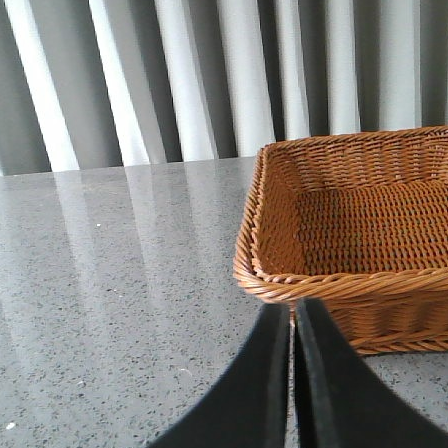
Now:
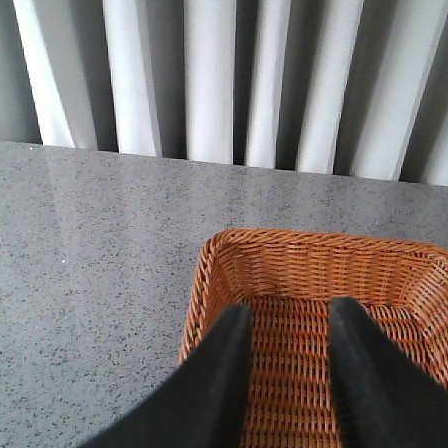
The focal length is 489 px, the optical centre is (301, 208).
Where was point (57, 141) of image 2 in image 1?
[135, 160]
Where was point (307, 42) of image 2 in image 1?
[318, 35]
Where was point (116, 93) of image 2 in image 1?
[177, 105]
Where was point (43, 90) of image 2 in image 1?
[122, 111]
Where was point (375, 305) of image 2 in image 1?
[412, 183]
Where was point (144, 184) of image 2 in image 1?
[206, 167]
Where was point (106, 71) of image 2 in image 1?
[168, 94]
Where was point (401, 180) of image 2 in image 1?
hidden
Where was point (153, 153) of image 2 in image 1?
[211, 156]
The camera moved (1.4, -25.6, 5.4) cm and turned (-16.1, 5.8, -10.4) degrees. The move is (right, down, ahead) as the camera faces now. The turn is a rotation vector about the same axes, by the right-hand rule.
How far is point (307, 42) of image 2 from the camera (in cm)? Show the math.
Same point in image 1: (318, 35)
Lens distortion: small
Corrected for the turn = (318, 35) rotated by (16.1, -5.8, 10.4) degrees = (317, -138)
Shift in y = -138 − 42 = -180 px
Pixels from centre = -138 − 208 = -346 px
Depth = (focal length × move down − pixels from centre × move ahead) ÷ shift = (489 × (-25.6) − (-346) × 5.4) ÷ (-180) = (-12518.4 − (-1868.4)) ÷ (-180) = -10650 ÷ (-180) = 59.2 cm
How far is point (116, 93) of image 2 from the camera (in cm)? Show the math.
Same point in image 1: (177, 105)
Lens distortion: small
Corrected for the turn = (177, 105) rotated by (16.1, -5.8, 10.4) degrees = (142, -88)
Shift in y = -88 − 93 = -181 px
Pixels from centre = -88 − 208 = -296 px
Depth = (focal length × move down − pixels from centre × move ahead) ÷ shift = (489 × (-25.6) − (-296) × 5.4) ÷ (-181) = (-12518.4 − (-1598.4)) ÷ (-181) = -10920 ÷ (-181) = 60.3 cm
